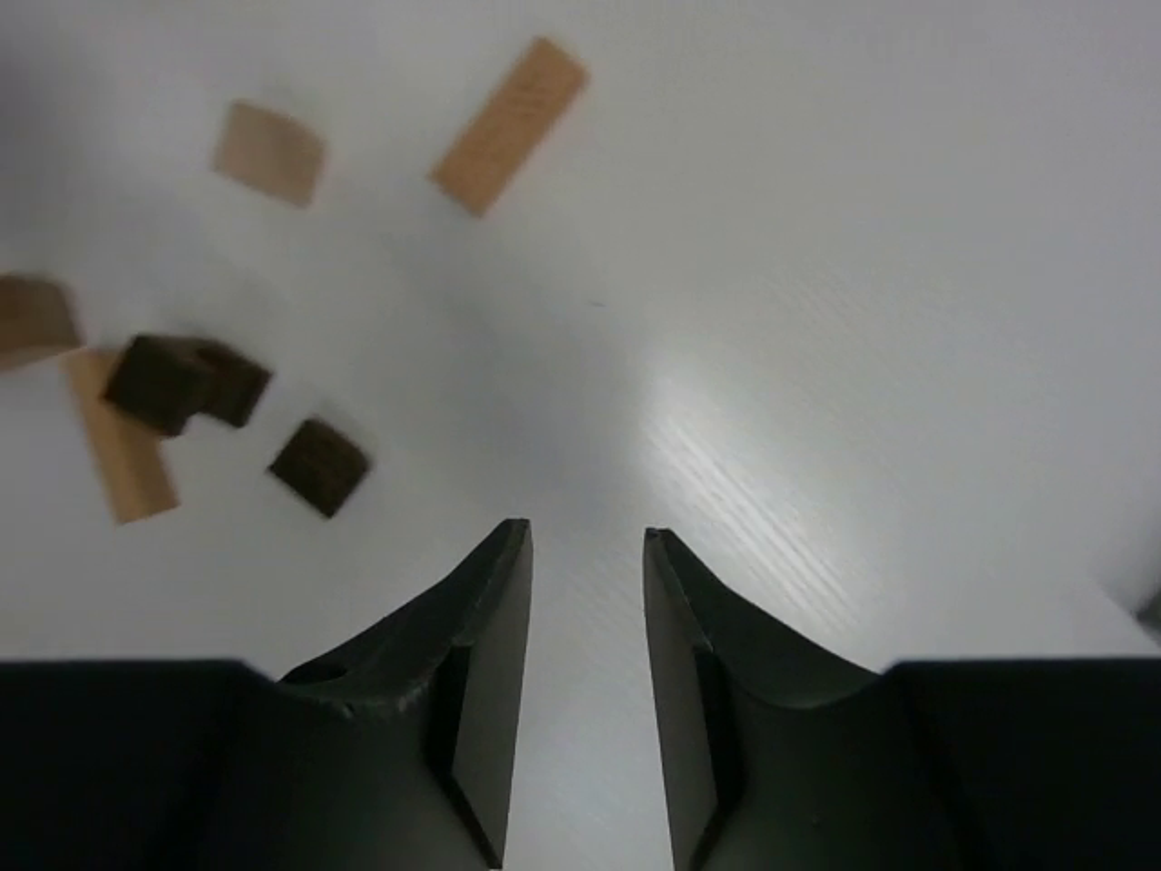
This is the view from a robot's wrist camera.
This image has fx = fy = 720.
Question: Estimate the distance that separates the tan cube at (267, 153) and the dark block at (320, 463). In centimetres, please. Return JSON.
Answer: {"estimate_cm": 12.7}

